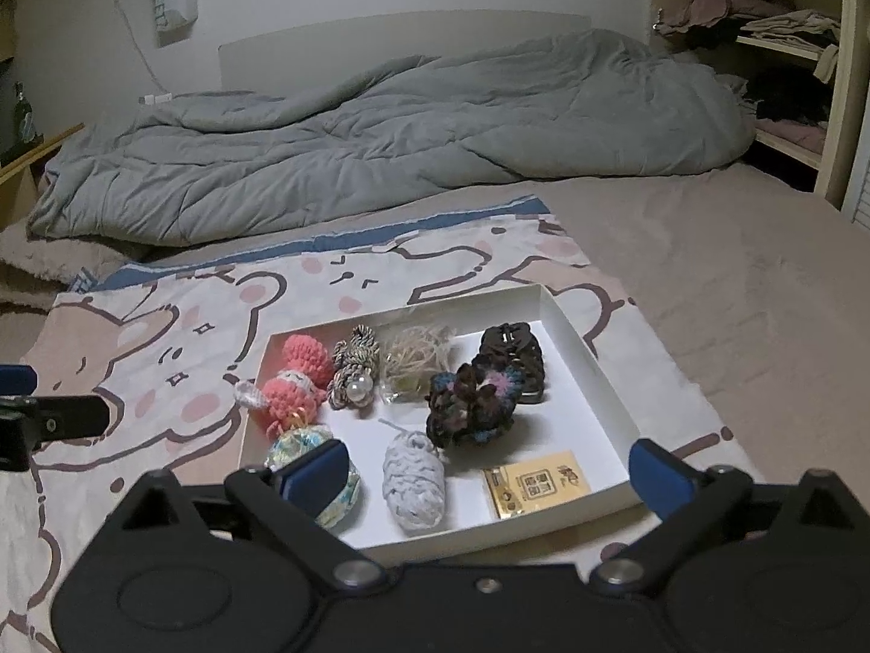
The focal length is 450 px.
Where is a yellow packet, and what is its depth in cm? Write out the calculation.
Position in the image: (535, 487)
Endpoints: (490, 495), (582, 474)
Size in the image = sqrt((582 - 490)**2 + (495 - 474)**2) = 94 px
Real size ~ 7.1 cm
Depth = focal length * real size / size in the image = 450 * 7.1 / 94 = 34.0 cm
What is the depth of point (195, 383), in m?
0.452
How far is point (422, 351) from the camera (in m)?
0.427
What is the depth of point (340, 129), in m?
0.966
